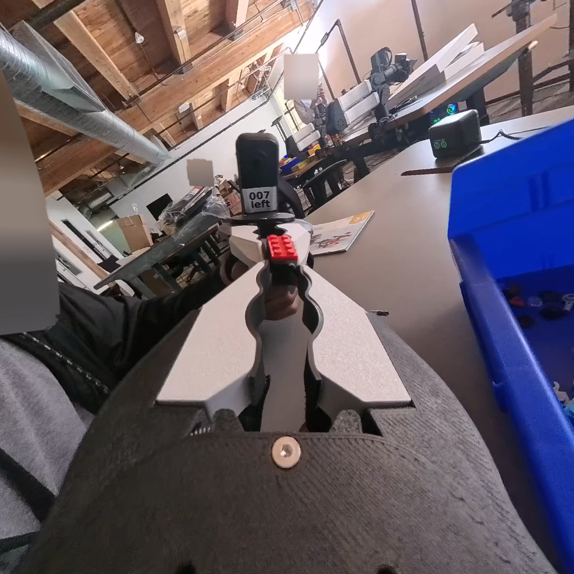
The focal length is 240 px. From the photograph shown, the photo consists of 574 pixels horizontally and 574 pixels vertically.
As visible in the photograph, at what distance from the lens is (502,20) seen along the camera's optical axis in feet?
8.414

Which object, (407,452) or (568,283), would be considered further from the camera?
(568,283)

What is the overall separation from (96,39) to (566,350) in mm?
5237

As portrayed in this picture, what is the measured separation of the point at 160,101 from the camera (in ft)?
14.721

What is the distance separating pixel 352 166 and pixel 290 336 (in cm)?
419.2

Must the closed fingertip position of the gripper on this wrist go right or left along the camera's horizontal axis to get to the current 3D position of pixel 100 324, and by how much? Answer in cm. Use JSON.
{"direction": "left", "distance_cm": 26.8}

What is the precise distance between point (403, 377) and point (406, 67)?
1542 mm

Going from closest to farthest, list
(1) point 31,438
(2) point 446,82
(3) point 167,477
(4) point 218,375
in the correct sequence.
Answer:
(3) point 167,477
(4) point 218,375
(1) point 31,438
(2) point 446,82

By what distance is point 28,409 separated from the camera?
21.9 cm

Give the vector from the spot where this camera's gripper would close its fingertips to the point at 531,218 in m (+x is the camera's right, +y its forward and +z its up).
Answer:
(0.181, 0.024, 0.036)

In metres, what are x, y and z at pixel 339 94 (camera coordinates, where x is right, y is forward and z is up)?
(0.984, 4.517, 3.614)

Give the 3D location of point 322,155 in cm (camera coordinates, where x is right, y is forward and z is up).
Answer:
(25.6, 175.5, 95.5)

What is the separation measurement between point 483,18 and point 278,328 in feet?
14.530

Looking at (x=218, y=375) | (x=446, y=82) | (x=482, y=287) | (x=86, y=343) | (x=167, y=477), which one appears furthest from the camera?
(x=446, y=82)

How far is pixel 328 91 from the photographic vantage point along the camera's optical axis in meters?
4.775

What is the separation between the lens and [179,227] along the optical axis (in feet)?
5.727

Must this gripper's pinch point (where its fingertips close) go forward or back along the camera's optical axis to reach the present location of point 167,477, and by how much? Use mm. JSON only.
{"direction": "back", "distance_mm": 107}

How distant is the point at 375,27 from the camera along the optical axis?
3636 millimetres

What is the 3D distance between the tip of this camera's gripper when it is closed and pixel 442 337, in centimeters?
14.4

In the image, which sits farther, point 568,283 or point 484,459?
point 568,283

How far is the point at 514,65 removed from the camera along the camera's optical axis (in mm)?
2682

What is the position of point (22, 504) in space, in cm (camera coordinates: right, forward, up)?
(-20.1, 18.3, -16.5)

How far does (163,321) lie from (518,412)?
1.286 ft

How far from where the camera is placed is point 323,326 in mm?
89

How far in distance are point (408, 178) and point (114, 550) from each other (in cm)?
59.4

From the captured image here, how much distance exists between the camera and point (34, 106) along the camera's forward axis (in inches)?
90.68
